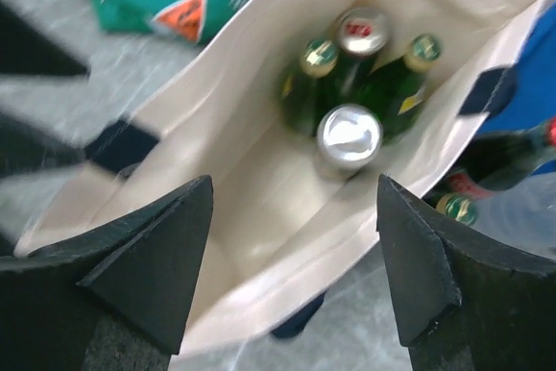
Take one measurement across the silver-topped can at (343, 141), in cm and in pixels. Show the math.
True size ~ 5.5 cm
Edges: (317, 141), (380, 143)
Apparent size = sqrt((380 - 317)**2 + (143 - 141)**2) = 63 px
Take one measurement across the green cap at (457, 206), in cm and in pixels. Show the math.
True size ~ 2.9 cm
Edges: (441, 198), (476, 216)
Apparent size = sqrt((476 - 441)**2 + (216 - 198)**2) = 39 px
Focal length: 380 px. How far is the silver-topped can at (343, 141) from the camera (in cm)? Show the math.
Depth = focal length * true size / apparent size = 380 * 5.5 / 63 = 33.2 cm
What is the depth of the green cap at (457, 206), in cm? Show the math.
Depth = focal length * true size / apparent size = 380 * 2.9 / 39 = 28.3 cm
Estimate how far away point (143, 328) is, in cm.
8.9
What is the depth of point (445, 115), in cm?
28.3
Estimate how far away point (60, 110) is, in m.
0.473
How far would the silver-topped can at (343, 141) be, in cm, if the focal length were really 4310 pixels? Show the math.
Depth = focal length * true size / apparent size = 4310 * 5.5 / 63 = 376.3 cm
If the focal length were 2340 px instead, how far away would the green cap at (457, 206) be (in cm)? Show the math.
Depth = focal length * true size / apparent size = 2340 * 2.9 / 39 = 174.0 cm
